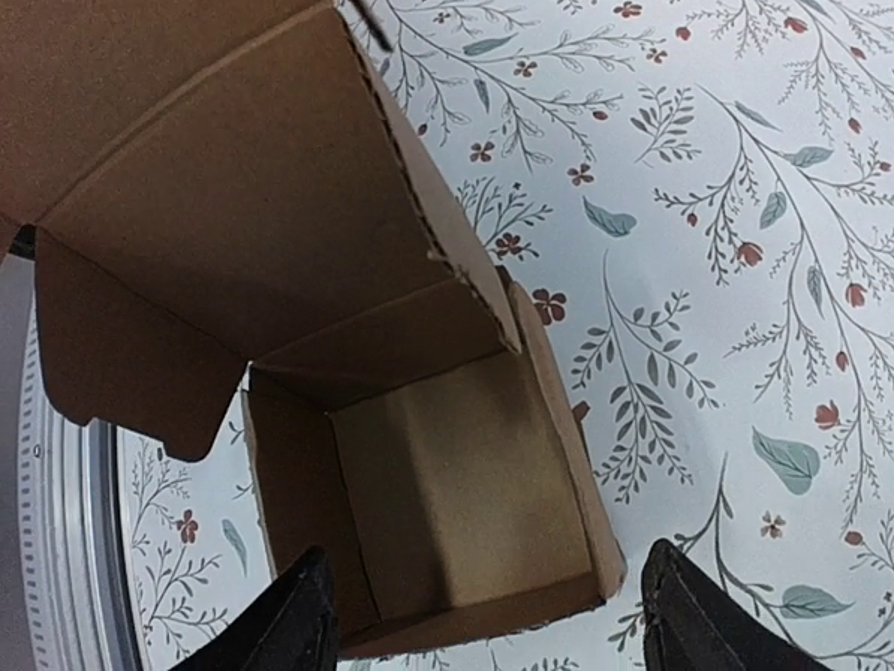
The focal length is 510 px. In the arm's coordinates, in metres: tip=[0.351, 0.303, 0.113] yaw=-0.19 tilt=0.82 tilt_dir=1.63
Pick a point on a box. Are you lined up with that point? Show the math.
Box: pixel (231, 192)
Going straight down, the gripper lands at: (555, 530)
Gap right in the picture ~ -0.057 m
Gap up in the picture ~ 0.085 m
Picture right, in the arm's axes = (cos(yaw), sin(yaw)) = (cos(-0.19), sin(-0.19)) = (0.982, -0.189)
Picture up, in the arm's axes = (-sin(yaw), cos(yaw)) = (0.189, 0.982)
Move = gap right * picture right + gap up * picture up = -0.057 * (0.982, -0.189) + 0.085 * (0.189, 0.982) = (-0.040, 0.094) m
Target = tip + move = (0.351, 0.303) + (-0.040, 0.094) = (0.311, 0.397) m
Length of the move = sqrt((-0.040)**2 + 0.094**2) = 0.102 m
Lined up (within 0.02 m)? 0.102 >= 0.02, so no
